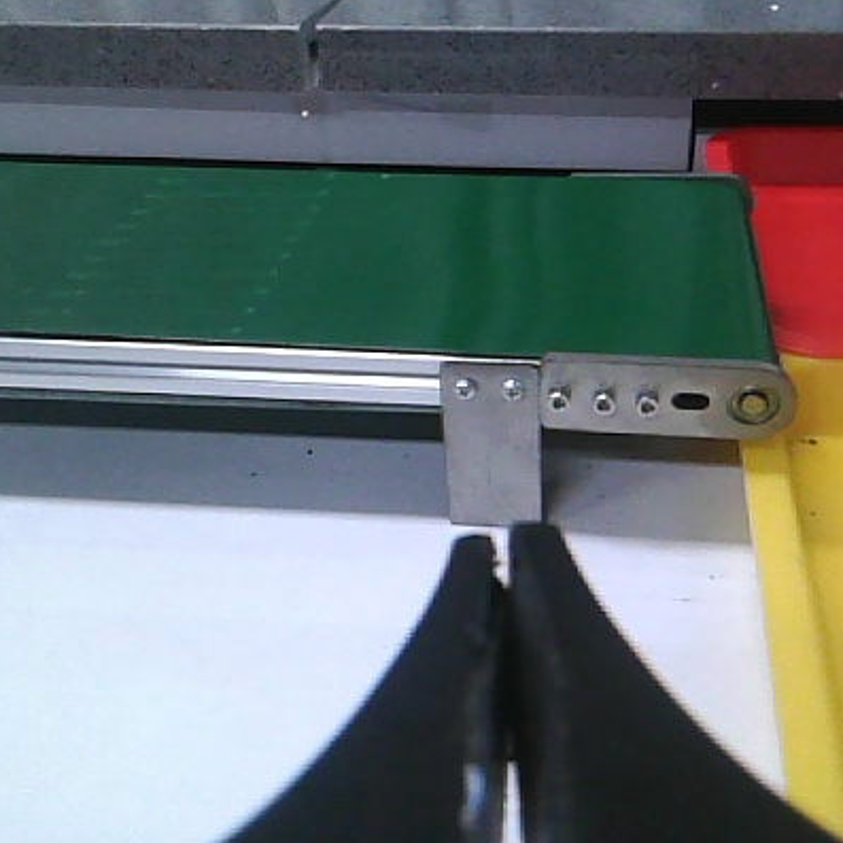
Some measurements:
What's the minimum gripper opening that fits around the metal bracket at (491, 402)?
3.2 cm
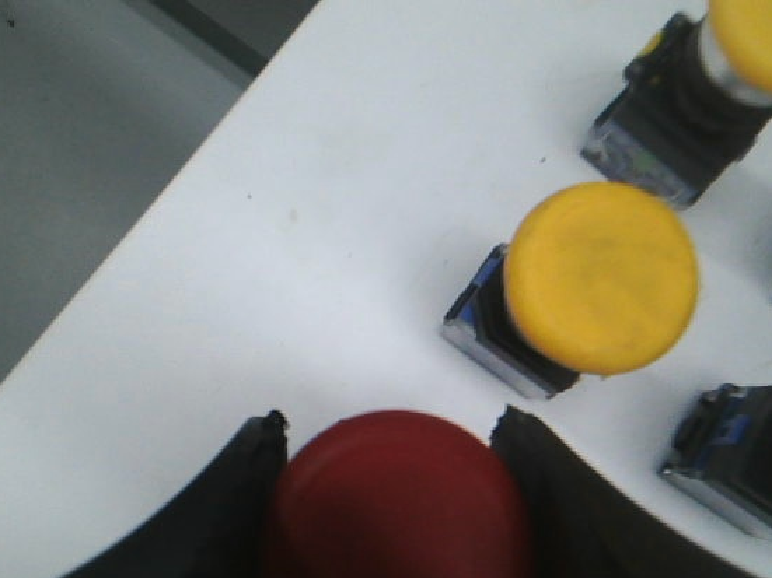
What's the minimum gripper opening that fits around the yellow button at (600, 262)?
3.7 cm
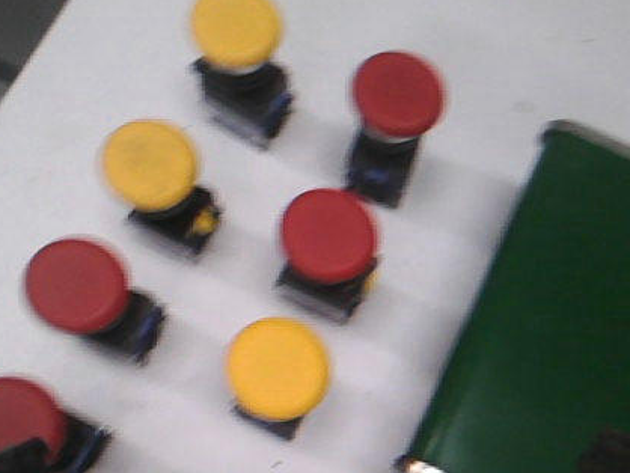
What's the minimum gripper opening that fits around the red button at (398, 91)?
3.5 cm
